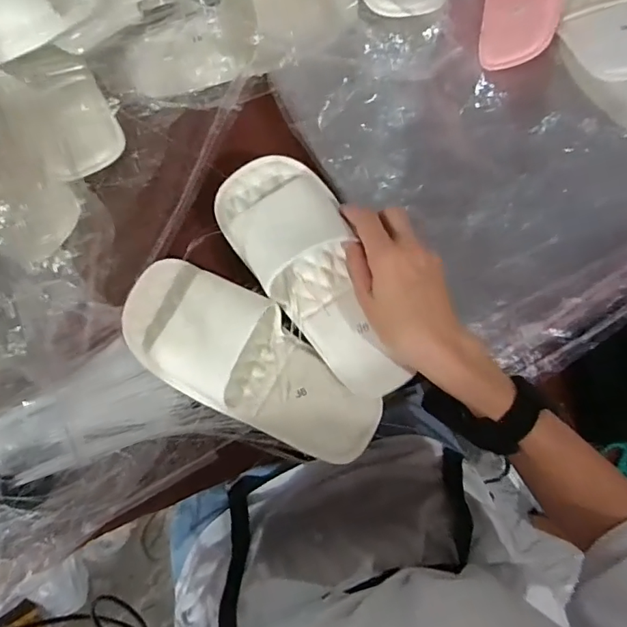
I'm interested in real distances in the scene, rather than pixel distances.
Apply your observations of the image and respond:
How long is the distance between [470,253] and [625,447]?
1.626ft

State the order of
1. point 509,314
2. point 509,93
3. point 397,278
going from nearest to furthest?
point 397,278 → point 509,314 → point 509,93

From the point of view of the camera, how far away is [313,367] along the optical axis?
42.8 cm

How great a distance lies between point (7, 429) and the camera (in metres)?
0.389

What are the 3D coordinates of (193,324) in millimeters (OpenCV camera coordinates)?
(-99, 9, 406)

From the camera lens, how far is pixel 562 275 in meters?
0.465

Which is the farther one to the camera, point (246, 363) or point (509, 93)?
point (509, 93)

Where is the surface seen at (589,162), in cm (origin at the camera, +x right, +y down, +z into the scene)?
(25.6, -14.0, 46.8)

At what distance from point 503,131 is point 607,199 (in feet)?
0.385

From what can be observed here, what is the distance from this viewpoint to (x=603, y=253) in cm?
46.1

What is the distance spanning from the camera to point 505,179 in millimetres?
488

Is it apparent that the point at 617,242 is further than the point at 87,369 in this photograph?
Yes

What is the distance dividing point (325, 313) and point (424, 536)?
24.2cm

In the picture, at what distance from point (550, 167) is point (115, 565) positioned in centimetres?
116.8

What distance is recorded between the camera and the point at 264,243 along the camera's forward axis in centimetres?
42.3

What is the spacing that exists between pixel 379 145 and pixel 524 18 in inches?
7.54

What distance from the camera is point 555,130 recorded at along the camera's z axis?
19.39 inches

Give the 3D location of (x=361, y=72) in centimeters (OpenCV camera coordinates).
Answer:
(4.7, -23.5, 48.4)

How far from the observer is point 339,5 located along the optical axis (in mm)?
508

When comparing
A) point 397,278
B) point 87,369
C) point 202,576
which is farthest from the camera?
point 202,576

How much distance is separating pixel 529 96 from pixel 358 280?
28.8cm

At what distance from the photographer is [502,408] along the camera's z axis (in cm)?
36.6

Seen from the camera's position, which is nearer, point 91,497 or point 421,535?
point 91,497
